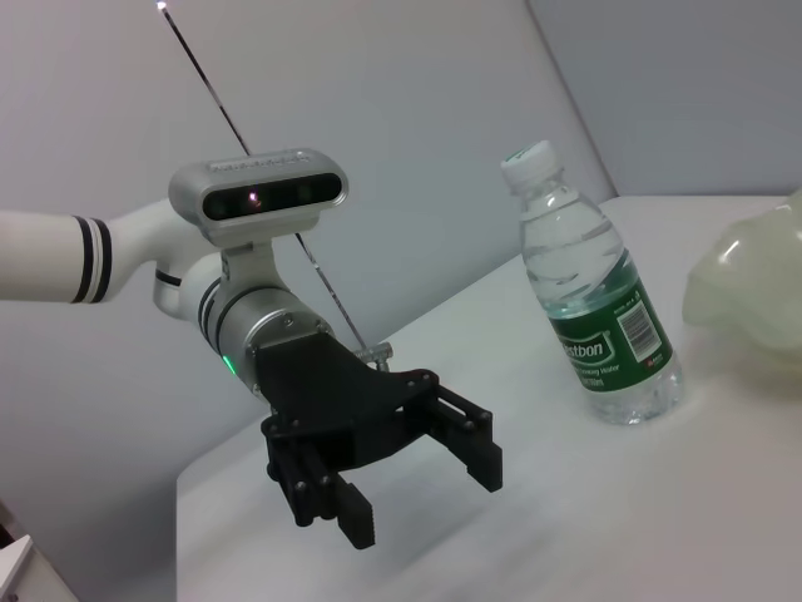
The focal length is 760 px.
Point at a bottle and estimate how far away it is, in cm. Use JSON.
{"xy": [580, 266], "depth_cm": 43.6}
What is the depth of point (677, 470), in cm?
41.2
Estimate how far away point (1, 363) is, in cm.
76.4
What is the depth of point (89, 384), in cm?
79.2
